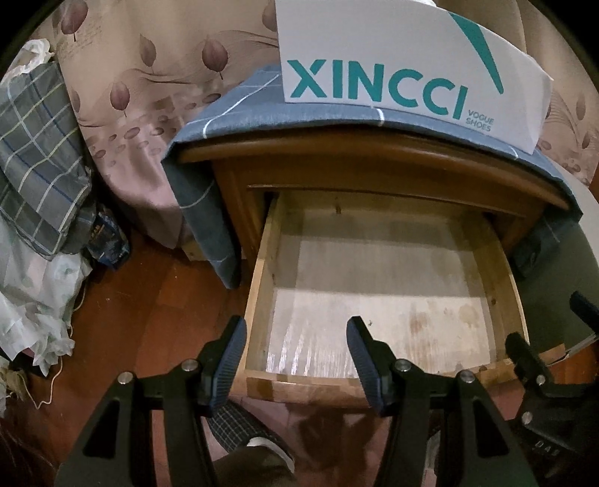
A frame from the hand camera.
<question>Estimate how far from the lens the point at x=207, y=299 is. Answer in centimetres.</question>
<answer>60.6</answer>
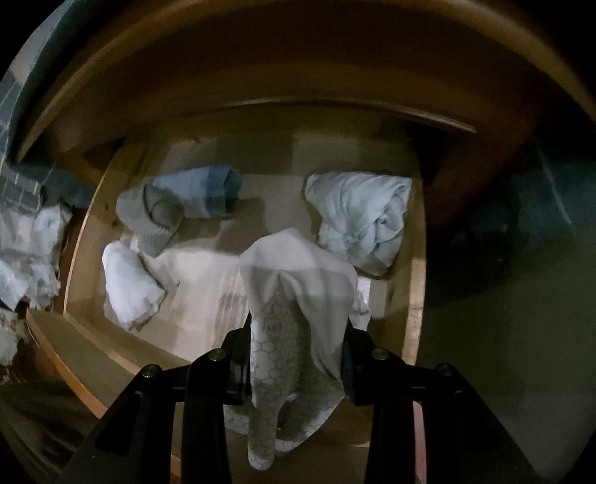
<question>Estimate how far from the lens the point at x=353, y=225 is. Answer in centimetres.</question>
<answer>17.9</answer>
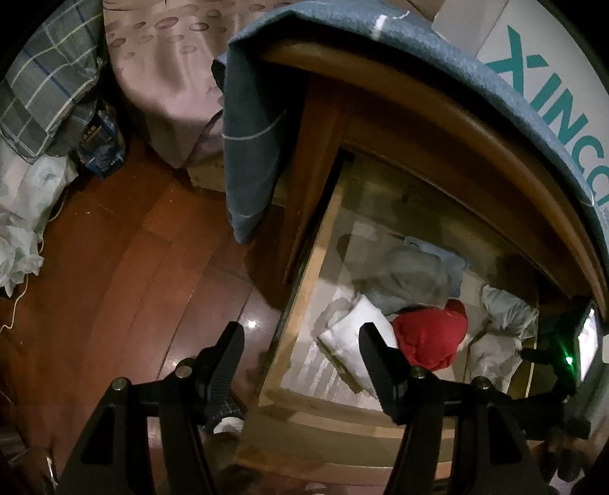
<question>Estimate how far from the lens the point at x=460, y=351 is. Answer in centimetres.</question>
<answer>25.0</answer>
